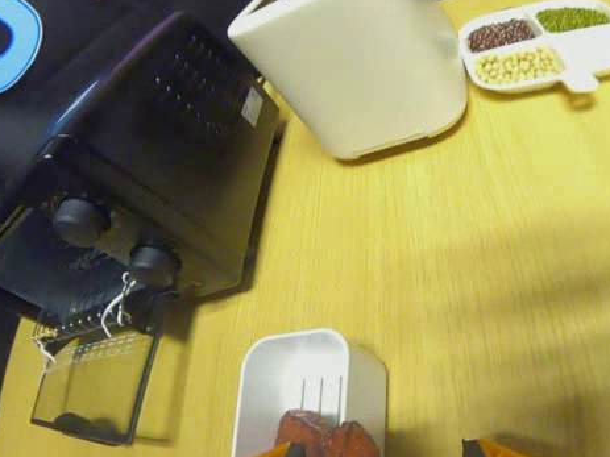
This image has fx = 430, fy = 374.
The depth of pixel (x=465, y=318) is 8.6 inches.
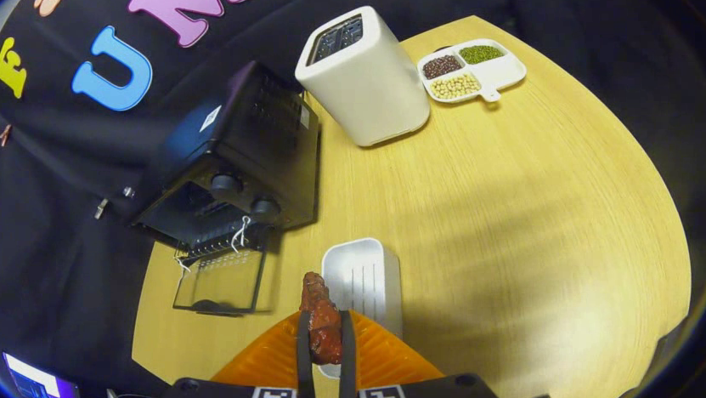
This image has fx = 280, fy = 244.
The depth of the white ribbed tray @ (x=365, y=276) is 10.7 inches.
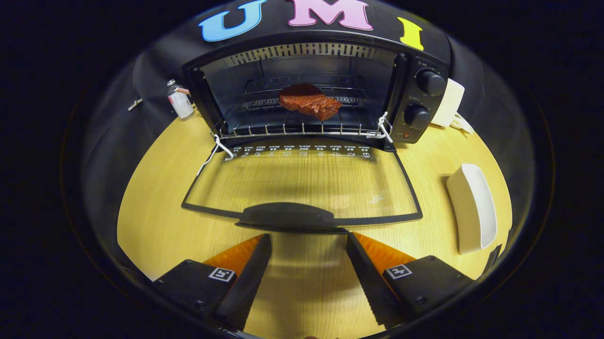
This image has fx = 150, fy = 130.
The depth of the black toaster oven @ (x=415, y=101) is 5.3 inches.
